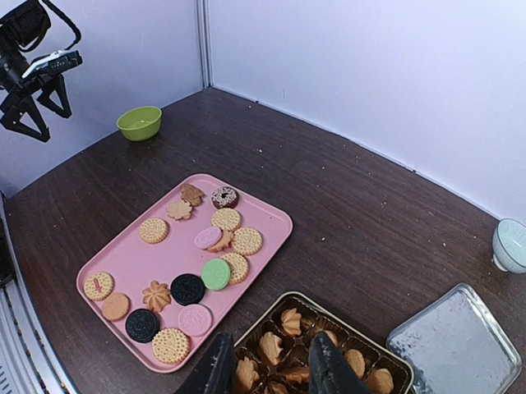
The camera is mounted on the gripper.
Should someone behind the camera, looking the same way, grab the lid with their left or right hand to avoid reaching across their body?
right
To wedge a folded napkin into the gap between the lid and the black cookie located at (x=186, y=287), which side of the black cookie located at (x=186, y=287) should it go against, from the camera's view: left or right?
right
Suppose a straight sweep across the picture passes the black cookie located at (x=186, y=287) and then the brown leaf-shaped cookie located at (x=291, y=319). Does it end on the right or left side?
right
